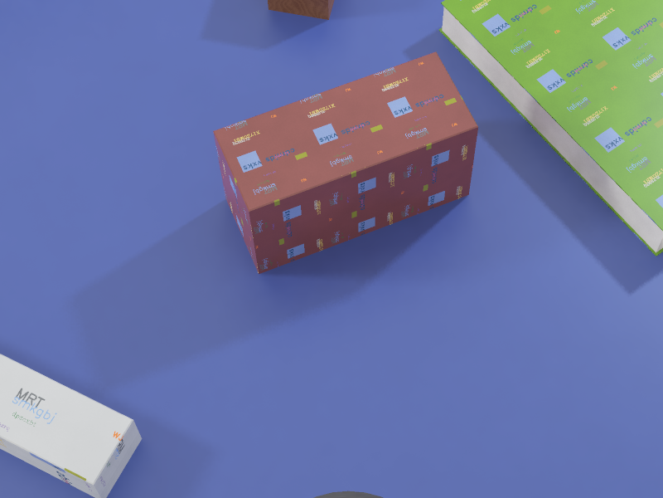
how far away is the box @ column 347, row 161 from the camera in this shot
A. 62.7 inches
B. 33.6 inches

B. 33.6 inches

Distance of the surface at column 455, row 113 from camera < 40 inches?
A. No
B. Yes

B. Yes

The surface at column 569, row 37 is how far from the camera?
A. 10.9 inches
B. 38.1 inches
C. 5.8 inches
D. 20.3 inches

B. 38.1 inches

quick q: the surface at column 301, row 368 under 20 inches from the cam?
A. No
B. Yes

A. No

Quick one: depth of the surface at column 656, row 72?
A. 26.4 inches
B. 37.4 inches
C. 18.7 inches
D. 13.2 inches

B. 37.4 inches

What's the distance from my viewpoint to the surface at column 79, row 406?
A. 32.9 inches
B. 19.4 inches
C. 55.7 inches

A. 32.9 inches

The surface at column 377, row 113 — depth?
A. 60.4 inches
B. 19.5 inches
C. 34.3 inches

C. 34.3 inches

